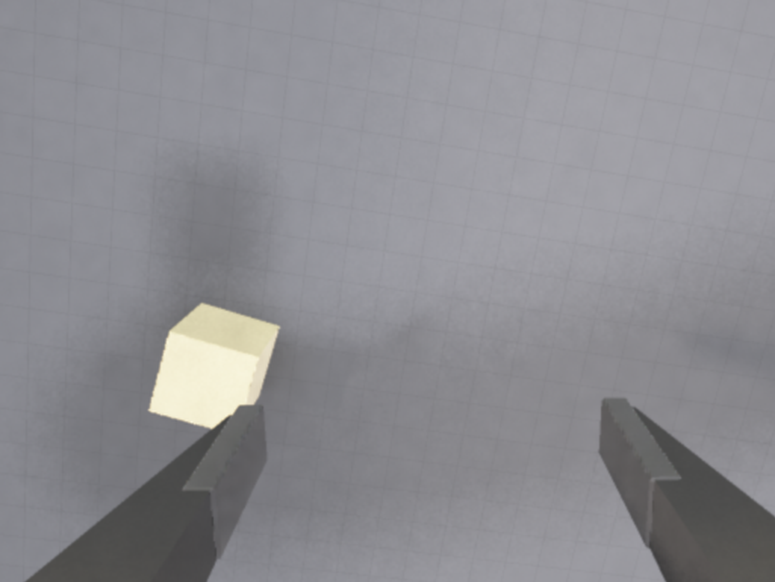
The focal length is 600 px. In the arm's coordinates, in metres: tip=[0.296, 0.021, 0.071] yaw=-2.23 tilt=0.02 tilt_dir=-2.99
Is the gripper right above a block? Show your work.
Block: pixel (212, 366)
Spot straight below the gripper: (428, 265)
Error right in the picture ~ -0.078 m
Error up in the picture ~ -0.027 m
Picture right, in the arm's axes = (cos(yaw), sin(yaw)) = (cos(-2.23), sin(-2.23)) = (-0.612, -0.790)
Picture up, in the arm's axes = (-sin(yaw), cos(yaw)) = (0.790, -0.612)
Move = error right * picture right + error up * picture up = -0.078 * (-0.612, -0.790) + (-0.027) * (0.790, -0.612) = (0.026, 0.078) m
Target = tip + move = (0.296, 0.021) + (0.026, 0.078) = (0.322, 0.099) m
Length of the move = sqrt(0.026**2 + 0.078**2) = 0.082 m
Lined up (within 0.02 m)? 0.082 >= 0.02, so no
